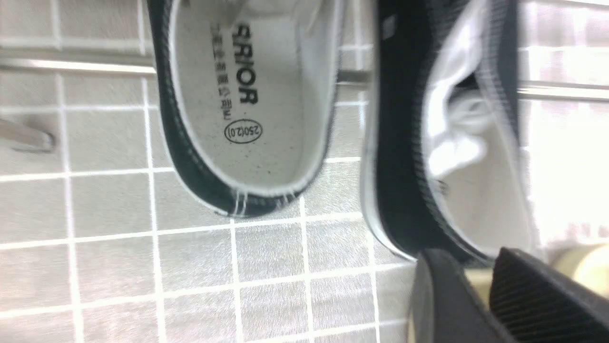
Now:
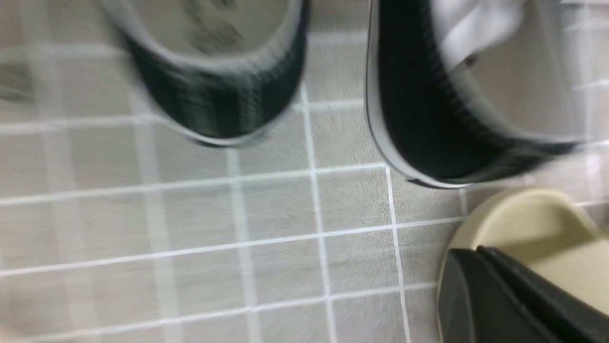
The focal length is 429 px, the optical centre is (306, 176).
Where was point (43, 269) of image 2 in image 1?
[47, 310]
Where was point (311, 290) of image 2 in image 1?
[296, 327]
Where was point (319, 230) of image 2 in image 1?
[306, 272]
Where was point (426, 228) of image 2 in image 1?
[399, 270]
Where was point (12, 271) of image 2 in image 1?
[18, 312]
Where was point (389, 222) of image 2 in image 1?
[367, 264]
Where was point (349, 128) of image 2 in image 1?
[335, 180]
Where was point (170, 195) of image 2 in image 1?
[171, 240]
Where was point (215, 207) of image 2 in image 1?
[212, 252]
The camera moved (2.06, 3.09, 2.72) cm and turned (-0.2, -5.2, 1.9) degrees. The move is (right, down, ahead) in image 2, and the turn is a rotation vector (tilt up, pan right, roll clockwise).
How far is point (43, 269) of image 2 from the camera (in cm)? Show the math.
Same point in image 1: (47, 310)
Lens distortion: small
Corrected for the turn = (47, 310) rotated by (0.2, 5.2, -1.9) degrees = (102, 309)
Parallax in x = 102 - 43 = 59 px
Pixels from centre = 102 - 306 = -204 px
Depth = (focal length × move right - pixels from centre × move ahead) / parallax = (429 × 2.06 - (-204) × 2.72) / 59 = (883.74 - (-554.88)) / 59 = 1438.62 / 59 = 24.4 cm
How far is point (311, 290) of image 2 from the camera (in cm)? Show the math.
Same point in image 1: (296, 327)
Lens distortion: small
Corrected for the turn = (296, 327) rotated by (0.2, 5.2, -1.9) degrees = (340, 325)
Parallax in y = 325 - 290 = 35 px
Pixels from centre = 325 - 176 = 149 px
Depth = (focal length × move down - pixels from centre × move ahead) / parallax = (429 × 3.09 - 149 × 2.72) / 35 = (1325.61 - 405.28) / 35 = 920.33 / 35 = 26.3 cm
